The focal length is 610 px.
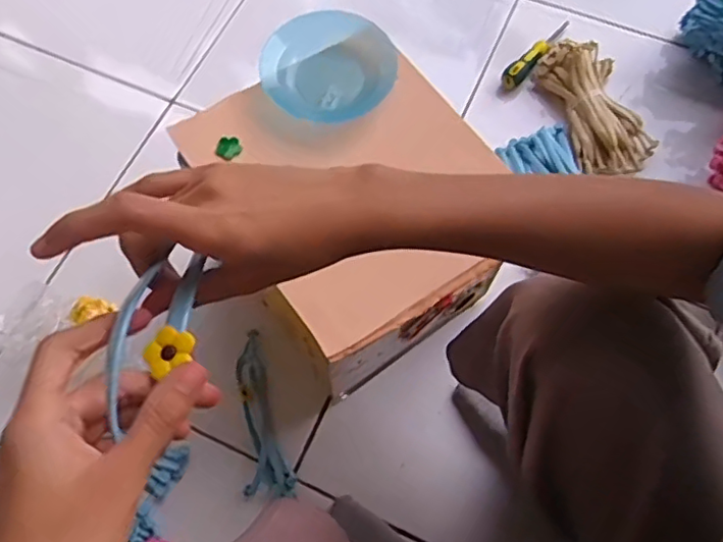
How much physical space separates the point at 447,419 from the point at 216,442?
270 mm

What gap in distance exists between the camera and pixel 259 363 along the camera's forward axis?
729mm

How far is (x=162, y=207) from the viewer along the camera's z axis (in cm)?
25.1

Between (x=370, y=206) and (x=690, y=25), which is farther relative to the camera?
(x=690, y=25)

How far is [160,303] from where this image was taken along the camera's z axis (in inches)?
12.00

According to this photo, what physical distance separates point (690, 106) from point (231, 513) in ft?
2.749

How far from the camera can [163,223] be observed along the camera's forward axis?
25.1 centimetres

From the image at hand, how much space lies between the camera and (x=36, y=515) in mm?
204

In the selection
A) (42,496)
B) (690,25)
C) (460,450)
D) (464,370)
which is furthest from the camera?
(690,25)

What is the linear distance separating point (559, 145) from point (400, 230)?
23.34 inches

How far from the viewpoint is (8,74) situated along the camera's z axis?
0.869 meters

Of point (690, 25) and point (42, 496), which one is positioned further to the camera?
point (690, 25)

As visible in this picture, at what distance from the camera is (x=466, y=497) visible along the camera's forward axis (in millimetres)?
686

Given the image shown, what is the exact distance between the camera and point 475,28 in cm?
104.8

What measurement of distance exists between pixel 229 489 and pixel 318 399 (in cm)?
14.1

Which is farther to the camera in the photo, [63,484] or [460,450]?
[460,450]

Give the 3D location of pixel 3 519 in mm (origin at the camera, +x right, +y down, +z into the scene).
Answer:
(-122, 84, 204)

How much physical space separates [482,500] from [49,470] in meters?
0.560

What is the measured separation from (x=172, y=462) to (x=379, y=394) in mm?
249

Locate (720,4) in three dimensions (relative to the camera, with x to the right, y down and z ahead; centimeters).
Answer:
(45.1, -33.6, 78.9)

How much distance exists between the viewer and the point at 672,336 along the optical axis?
35.5 cm

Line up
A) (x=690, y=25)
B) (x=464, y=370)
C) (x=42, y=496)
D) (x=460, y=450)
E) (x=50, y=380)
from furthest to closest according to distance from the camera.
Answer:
(x=690, y=25) → (x=460, y=450) → (x=464, y=370) → (x=50, y=380) → (x=42, y=496)

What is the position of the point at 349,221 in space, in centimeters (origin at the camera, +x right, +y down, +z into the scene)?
(-0.6, -2.4, 29.7)
